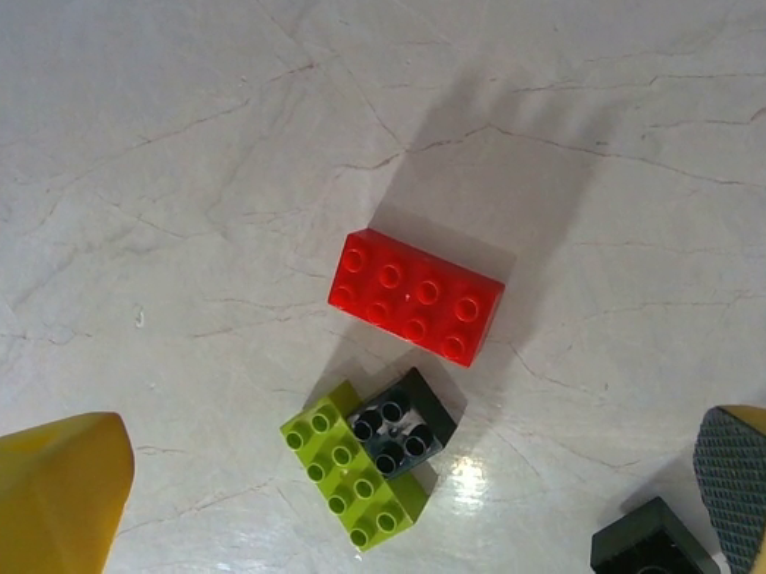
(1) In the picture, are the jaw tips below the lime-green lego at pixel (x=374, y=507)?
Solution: no
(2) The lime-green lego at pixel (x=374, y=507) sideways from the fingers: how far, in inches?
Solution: 0.6 left
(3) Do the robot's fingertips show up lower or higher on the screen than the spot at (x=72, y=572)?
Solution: higher
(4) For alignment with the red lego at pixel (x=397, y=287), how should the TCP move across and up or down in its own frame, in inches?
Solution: 0.2 left, 1.9 down
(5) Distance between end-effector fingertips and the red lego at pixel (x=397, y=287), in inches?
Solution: 5.2
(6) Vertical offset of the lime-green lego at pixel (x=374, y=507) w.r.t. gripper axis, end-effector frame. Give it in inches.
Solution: 5.5 down
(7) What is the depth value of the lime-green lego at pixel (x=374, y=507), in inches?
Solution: 9.4
